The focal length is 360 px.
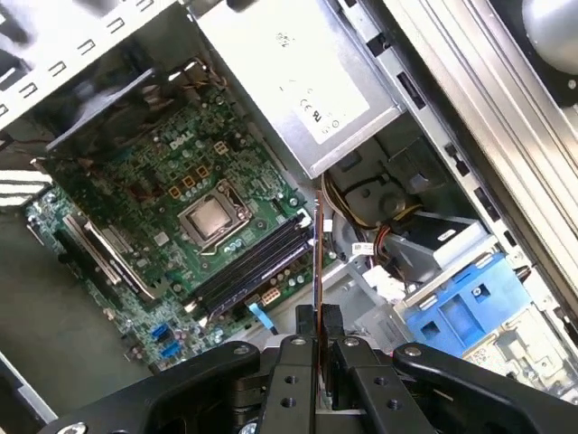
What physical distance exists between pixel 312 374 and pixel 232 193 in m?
0.299

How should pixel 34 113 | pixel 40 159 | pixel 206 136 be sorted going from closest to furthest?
pixel 34 113, pixel 40 159, pixel 206 136

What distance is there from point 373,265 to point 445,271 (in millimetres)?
138

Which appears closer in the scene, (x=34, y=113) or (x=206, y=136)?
(x=34, y=113)

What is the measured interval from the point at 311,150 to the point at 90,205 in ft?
0.705

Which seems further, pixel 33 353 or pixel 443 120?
pixel 33 353

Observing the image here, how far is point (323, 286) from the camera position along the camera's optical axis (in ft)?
1.318

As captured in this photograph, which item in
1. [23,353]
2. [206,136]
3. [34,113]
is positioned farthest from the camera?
[206,136]

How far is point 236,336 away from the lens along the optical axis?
0.405 meters

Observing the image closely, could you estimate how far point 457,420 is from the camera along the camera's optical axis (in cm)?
9.5

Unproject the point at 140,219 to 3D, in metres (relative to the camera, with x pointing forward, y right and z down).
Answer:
(0.381, -0.160, -0.002)

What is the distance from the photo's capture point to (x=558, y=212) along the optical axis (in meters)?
0.410

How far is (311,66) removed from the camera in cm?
23.6

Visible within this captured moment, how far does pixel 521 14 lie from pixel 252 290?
0.416 meters

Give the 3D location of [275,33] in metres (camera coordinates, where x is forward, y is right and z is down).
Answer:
(0.233, -0.009, -0.123)

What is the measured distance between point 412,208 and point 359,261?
83 mm

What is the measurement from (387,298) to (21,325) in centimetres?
29.7

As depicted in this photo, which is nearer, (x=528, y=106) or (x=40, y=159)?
(x=40, y=159)

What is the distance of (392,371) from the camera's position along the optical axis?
9.6 cm

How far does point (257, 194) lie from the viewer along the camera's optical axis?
38.3cm

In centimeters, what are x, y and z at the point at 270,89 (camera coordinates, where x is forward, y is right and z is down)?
(23.6, -1.3, -8.7)

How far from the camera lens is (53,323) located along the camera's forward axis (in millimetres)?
320

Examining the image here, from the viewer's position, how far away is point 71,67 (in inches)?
8.47
